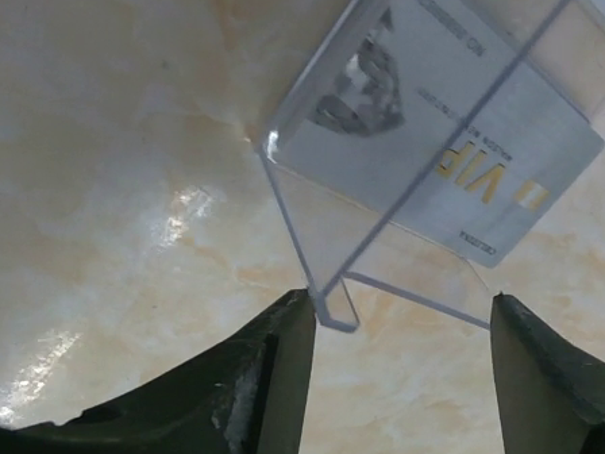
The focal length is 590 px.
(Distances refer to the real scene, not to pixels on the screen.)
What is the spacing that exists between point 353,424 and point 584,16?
0.577ft

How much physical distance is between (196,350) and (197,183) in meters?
0.06

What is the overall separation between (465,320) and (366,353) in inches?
1.63

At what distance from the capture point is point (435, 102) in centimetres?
14.5

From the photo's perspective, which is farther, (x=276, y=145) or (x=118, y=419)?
(x=276, y=145)

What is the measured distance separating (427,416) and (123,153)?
17.7 cm

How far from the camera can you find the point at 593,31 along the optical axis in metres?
0.16

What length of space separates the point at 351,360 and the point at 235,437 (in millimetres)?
139

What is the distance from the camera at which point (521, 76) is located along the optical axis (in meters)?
0.15

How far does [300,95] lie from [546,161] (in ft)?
0.25

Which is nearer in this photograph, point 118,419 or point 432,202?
point 118,419

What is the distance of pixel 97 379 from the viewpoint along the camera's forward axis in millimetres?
189

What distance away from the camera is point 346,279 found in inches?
7.55

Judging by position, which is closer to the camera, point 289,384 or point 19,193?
point 289,384

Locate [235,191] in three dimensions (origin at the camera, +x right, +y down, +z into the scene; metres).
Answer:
(-0.017, -0.010, 0.162)

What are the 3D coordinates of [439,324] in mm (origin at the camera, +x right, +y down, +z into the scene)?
(53, 38, 220)

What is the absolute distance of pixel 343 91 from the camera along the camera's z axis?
0.458ft

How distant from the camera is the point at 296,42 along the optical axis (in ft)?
0.47

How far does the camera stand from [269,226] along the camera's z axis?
17.2 cm

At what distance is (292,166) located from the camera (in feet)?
0.50

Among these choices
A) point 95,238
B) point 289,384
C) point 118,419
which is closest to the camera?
point 118,419

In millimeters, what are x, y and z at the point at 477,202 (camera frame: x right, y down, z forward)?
(51, -7, 165)

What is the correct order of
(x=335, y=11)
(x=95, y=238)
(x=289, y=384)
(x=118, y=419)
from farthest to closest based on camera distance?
(x=95, y=238), (x=335, y=11), (x=289, y=384), (x=118, y=419)
